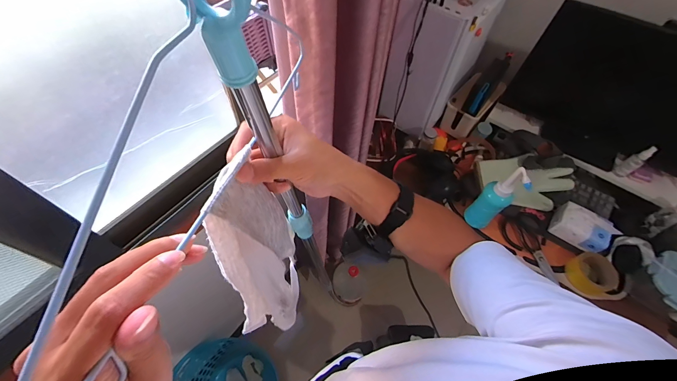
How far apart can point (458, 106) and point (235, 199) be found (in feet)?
3.088

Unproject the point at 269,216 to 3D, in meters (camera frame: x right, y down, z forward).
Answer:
(-0.069, 0.027, 0.308)

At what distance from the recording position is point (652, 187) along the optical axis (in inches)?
35.25

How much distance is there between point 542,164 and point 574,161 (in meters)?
0.106

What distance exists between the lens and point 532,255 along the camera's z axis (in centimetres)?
86.4

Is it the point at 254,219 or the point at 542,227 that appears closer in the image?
the point at 254,219

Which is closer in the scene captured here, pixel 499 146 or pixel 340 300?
pixel 499 146

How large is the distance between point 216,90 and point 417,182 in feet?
2.191

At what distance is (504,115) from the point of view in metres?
1.055

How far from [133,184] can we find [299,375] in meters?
1.133

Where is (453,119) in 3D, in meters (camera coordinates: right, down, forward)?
(0.397, -0.243, 1.052)

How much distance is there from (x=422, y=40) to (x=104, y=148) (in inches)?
28.07

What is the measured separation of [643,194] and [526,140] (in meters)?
0.352

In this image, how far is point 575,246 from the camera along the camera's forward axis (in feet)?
2.818

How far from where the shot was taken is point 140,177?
0.639 m

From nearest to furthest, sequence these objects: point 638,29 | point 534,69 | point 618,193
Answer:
1. point 638,29
2. point 618,193
3. point 534,69

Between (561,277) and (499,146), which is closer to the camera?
(561,277)

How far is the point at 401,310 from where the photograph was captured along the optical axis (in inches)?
59.53

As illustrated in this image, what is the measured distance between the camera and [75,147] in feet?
1.469

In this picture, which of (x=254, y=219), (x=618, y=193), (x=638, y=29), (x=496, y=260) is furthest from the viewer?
(x=618, y=193)

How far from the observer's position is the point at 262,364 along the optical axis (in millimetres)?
1352

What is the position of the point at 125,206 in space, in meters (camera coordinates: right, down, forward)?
(-0.434, 0.032, 0.623)

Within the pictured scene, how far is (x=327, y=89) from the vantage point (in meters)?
0.536
